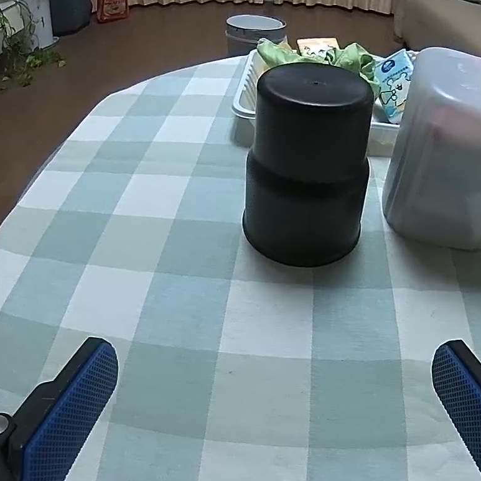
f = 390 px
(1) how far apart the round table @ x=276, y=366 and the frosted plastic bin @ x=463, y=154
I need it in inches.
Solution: 6.6in
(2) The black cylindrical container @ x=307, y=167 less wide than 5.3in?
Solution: yes
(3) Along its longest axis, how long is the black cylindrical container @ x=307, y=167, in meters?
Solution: 0.133m
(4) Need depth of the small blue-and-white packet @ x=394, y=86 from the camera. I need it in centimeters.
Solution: 37.5cm
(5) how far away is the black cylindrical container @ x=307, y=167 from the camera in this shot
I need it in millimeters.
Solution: 213mm
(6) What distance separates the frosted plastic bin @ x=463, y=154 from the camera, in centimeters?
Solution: 21.1cm
